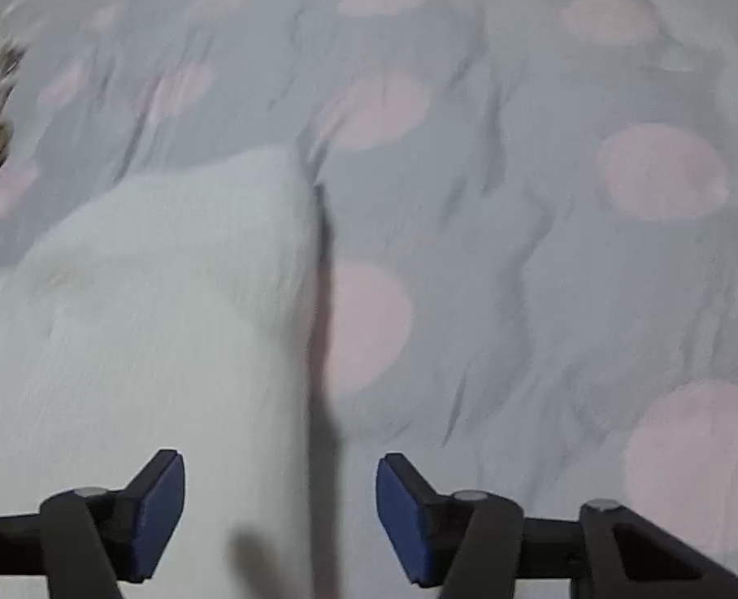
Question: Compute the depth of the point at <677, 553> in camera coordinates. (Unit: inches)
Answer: 2.9 inches.

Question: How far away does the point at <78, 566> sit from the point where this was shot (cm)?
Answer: 6.7 centimeters.

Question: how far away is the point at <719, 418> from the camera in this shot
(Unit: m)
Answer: 0.205 meters.

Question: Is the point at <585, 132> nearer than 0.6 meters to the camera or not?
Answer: Yes.

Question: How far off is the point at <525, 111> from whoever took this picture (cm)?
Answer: 31.6 centimeters.

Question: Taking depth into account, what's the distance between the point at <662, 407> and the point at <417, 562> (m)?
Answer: 0.158 meters.

